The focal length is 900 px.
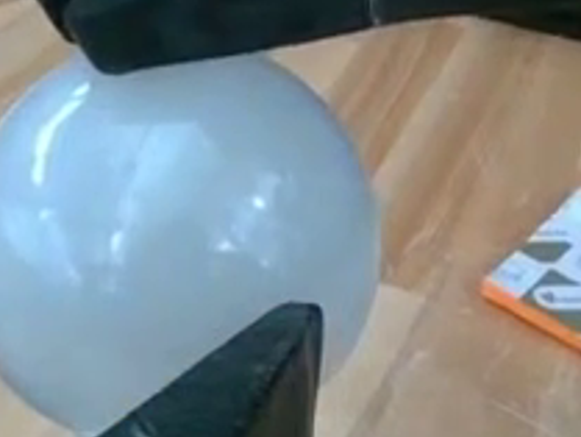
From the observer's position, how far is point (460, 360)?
28.8 cm

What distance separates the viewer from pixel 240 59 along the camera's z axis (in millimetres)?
127

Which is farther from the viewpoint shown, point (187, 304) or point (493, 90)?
point (493, 90)

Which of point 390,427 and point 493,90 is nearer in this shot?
point 390,427

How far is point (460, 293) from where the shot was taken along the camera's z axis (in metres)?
0.313

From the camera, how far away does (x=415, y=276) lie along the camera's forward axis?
0.319m

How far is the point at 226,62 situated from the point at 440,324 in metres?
0.193

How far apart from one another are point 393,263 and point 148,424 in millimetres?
254

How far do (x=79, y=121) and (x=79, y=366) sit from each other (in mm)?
32

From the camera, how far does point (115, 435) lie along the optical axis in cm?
7.3

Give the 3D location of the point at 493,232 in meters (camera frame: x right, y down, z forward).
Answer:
(0.077, 0.005, 0.338)

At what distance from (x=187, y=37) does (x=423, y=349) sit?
19.3 centimetres

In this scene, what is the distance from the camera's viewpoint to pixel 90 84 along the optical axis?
12.2 centimetres

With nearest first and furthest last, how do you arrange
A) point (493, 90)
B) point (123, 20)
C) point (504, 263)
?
point (123, 20)
point (504, 263)
point (493, 90)

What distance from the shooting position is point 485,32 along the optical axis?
467mm

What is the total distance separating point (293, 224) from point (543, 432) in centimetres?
17.4

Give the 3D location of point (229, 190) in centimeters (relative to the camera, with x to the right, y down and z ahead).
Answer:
(-0.8, -0.4, 11.8)

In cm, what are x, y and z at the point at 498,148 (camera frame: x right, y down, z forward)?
(9.0, -3.0, 38.3)

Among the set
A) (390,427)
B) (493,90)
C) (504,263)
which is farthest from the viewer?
(493,90)

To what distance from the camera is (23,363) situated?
0.404ft

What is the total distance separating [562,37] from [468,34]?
5.2cm

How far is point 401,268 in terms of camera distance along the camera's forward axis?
0.321 metres
